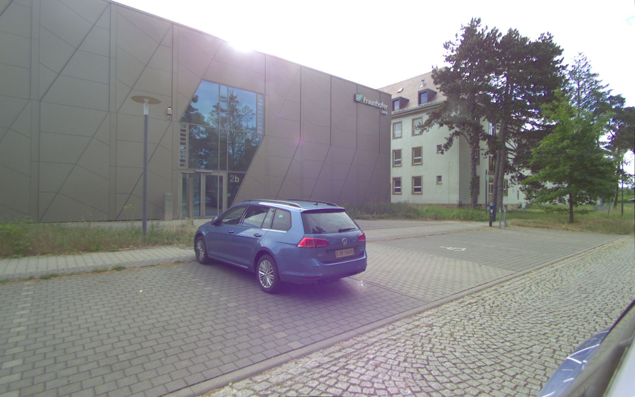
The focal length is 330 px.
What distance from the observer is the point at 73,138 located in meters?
14.3

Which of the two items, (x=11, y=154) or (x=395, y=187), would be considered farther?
(x=395, y=187)

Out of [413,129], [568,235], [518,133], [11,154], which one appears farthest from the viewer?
[413,129]

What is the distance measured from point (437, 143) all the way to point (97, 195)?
33.7 m

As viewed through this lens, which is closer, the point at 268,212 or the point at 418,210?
the point at 268,212

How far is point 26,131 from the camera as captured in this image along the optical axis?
13315 millimetres

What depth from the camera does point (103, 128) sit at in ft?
49.1

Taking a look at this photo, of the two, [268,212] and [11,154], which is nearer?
[268,212]

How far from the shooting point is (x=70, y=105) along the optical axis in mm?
14289

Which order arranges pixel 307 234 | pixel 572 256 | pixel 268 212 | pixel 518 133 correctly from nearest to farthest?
pixel 307 234
pixel 268 212
pixel 572 256
pixel 518 133

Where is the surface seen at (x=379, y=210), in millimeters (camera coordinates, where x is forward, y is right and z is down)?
(22174, 4462, 1053)

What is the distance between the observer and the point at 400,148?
4156 centimetres

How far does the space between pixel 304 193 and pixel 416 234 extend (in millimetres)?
10307

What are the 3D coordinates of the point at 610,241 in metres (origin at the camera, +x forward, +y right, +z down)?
(13.08, 11.84, 1.77)

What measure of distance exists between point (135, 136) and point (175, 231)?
805 centimetres

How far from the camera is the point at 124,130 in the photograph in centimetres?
1555

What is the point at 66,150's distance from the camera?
14.2 metres

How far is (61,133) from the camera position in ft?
46.0

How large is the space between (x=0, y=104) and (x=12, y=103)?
36 cm

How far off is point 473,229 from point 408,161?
25.4 metres

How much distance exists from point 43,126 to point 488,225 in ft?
72.6

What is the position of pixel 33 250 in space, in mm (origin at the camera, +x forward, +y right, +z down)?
(7746, -6594, 1258)

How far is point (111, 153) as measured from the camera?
15182 millimetres
